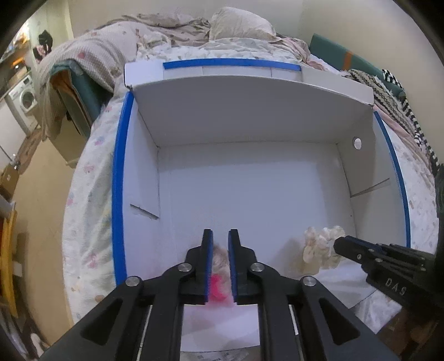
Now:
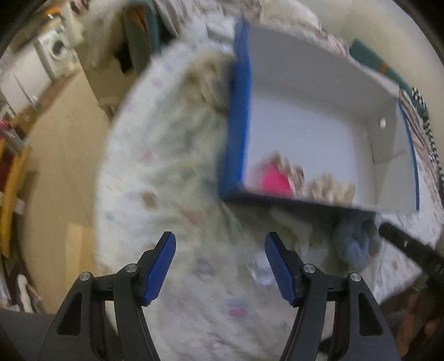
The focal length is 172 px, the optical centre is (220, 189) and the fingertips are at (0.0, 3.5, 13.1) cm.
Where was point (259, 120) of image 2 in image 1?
[195, 193]
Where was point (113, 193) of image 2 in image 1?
[76, 295]
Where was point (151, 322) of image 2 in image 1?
out of view
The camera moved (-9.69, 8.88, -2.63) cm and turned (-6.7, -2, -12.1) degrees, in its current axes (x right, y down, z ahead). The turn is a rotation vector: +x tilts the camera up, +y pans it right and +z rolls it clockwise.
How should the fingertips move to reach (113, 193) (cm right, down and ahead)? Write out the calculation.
Match in image 1: (76, 295)
Lens distortion: too large to triangulate
Depth ≈ 20.2 cm
Right of the camera ≈ -14.5 cm
Down from the camera ≈ 0.6 cm
Offset = (right, down, depth) - fingertips = (-14.5, 0.6, 20.2) - (0.0, 3.5, 13.1) = (-14.5, -2.9, 7.1) cm
If I closed now, would that point be between the fingertips? no
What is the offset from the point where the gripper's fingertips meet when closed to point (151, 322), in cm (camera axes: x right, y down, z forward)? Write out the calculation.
Match in image 1: out of view, so can't triangulate
Depth ≈ 14.4 cm
Right of the camera ≈ -8.2 cm
Down from the camera ≈ 15.8 cm
Offset = (right, down, depth) - fingertips = (-8.2, 15.8, 14.4) - (0.0, 3.5, 13.1) = (-8.2, 12.3, 1.3) cm
If I closed now, would that point be between the fingertips? no
